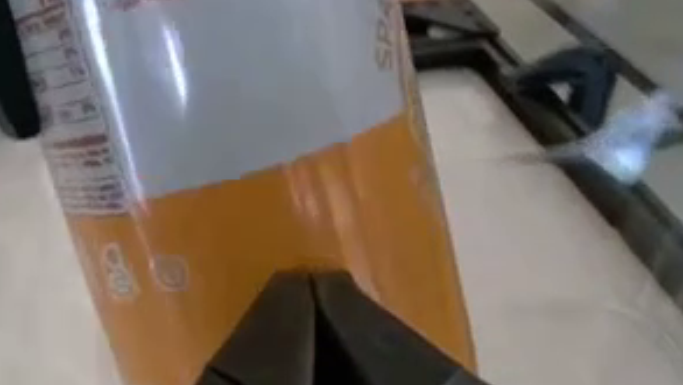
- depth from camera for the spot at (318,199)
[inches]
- Approximately 4.5 inches
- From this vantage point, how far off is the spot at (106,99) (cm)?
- Approximately 10.9 centimeters
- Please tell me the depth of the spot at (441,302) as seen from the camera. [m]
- Approximately 0.127 meters
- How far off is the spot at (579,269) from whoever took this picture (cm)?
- Approximately 39.7 centimeters
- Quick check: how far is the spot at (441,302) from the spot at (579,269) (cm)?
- Approximately 28.8 centimeters
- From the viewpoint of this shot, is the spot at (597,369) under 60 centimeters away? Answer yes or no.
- Yes
